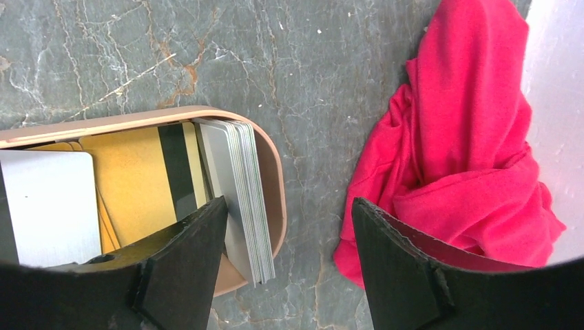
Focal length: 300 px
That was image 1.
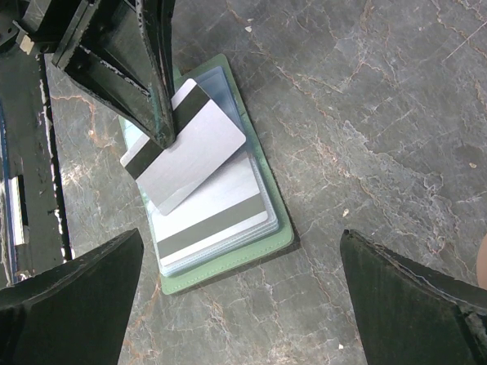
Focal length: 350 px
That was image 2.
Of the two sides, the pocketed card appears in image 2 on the left.
